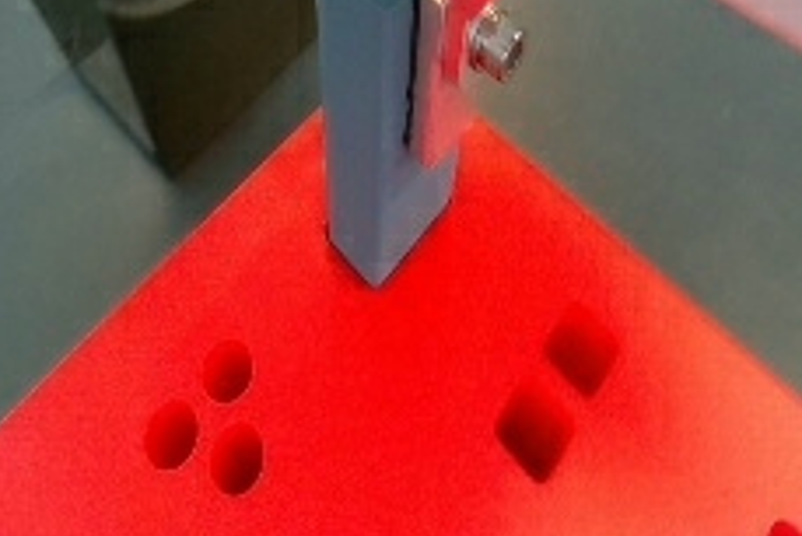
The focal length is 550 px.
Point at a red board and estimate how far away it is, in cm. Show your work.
Location: (474, 457)
Edges: (40, 387), (782, 387)
Size in the image = 782 − 40 = 742 px
Real size ≈ 21.8 cm
Distance from the camera = focal length × real size ÷ size in the image = 550 × 21.8 ÷ 742 = 16.2 cm
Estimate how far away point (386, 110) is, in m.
0.136
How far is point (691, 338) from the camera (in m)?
0.167
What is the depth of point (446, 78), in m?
0.131
